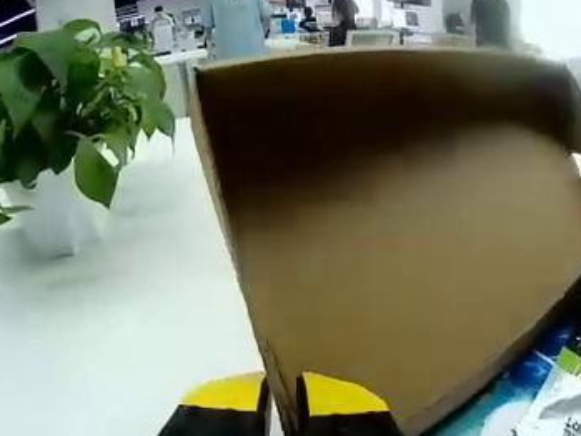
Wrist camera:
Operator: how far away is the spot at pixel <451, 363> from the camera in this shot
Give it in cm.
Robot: Roughly 15.2 cm.
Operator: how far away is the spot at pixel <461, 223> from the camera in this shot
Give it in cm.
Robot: Roughly 19.3 cm.
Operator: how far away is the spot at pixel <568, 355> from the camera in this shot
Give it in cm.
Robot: Roughly 17.0 cm.
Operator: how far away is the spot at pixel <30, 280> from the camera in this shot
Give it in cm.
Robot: Roughly 35.5 cm.
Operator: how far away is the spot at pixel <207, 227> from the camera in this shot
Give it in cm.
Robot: Roughly 43.8 cm.
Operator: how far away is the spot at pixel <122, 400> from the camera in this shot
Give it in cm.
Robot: Roughly 23.1 cm.
